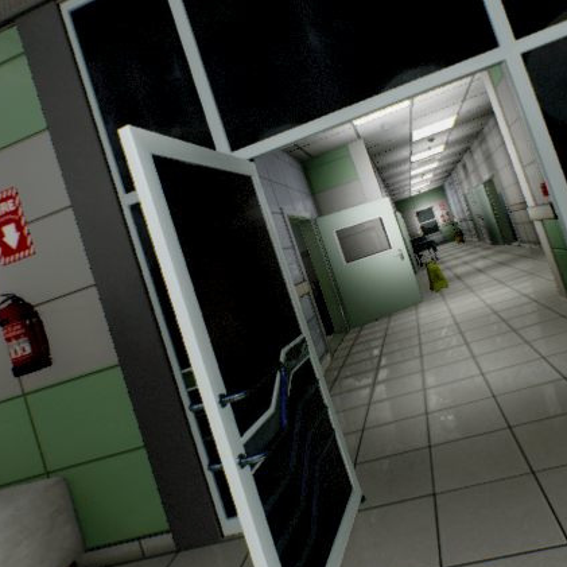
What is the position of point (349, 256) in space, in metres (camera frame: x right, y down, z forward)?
(1.32, -0.56, 8.22)

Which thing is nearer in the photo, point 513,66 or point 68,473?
point 513,66

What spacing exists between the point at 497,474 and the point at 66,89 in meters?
3.23

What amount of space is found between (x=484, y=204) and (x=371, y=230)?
23.1 feet

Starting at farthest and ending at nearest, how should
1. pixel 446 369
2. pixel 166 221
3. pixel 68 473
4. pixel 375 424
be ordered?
1. pixel 446 369
2. pixel 375 424
3. pixel 68 473
4. pixel 166 221

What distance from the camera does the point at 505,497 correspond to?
79.5 inches

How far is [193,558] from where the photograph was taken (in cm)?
261

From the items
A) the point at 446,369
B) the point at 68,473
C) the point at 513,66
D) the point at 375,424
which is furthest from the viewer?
the point at 446,369

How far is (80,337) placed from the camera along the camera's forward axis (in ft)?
9.28

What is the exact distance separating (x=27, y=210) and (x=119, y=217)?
0.65 meters

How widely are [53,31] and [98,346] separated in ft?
6.28

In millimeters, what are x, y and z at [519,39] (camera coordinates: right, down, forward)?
(1180, -1221, 1910)

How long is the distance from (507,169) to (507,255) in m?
2.13

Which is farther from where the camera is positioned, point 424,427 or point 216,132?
point 424,427

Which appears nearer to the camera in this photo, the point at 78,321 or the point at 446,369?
the point at 78,321

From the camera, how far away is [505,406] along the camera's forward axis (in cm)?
285

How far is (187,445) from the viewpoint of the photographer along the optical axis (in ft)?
8.75

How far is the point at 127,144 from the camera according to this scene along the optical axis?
1.55 m

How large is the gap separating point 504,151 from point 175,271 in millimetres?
10034

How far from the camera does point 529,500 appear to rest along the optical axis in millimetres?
1939

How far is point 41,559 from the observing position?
265 centimetres

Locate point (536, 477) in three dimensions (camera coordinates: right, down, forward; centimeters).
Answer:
(123, 92, 206)

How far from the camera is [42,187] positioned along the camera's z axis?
279 cm
